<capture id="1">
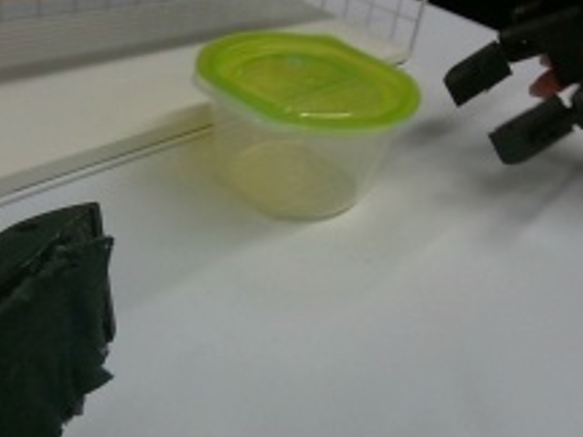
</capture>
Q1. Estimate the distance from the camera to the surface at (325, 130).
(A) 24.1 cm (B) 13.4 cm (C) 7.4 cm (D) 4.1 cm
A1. A

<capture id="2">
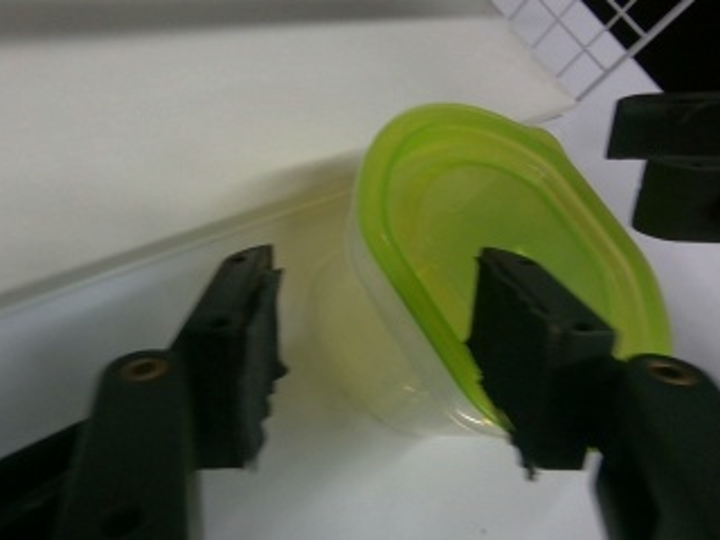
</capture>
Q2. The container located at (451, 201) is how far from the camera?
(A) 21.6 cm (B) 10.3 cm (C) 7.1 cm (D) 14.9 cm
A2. D

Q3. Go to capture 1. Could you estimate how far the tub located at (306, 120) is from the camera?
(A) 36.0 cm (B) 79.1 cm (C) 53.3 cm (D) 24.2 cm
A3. D

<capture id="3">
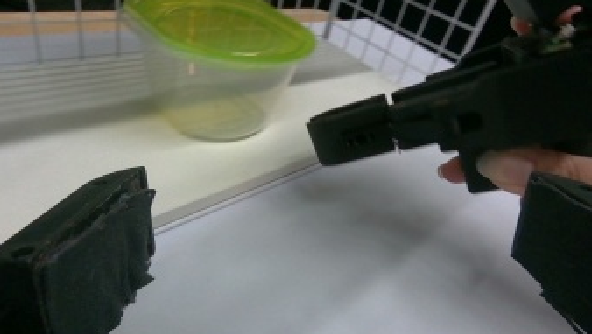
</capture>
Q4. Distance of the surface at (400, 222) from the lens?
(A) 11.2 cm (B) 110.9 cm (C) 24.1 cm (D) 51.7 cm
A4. C

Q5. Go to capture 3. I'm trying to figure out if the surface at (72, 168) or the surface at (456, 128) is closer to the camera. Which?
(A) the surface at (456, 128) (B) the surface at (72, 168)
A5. A

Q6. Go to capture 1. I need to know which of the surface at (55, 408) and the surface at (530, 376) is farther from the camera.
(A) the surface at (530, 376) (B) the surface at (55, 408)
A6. A

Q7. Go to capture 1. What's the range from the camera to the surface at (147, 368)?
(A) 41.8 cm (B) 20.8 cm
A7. B

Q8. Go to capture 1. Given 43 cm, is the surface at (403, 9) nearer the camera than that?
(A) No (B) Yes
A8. A

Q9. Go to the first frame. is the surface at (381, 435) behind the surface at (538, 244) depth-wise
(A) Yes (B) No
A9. B

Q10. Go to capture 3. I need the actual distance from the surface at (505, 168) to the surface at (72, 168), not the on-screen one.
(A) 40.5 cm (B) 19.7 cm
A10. B

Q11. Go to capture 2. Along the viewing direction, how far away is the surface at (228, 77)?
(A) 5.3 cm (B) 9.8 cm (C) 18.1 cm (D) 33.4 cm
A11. C

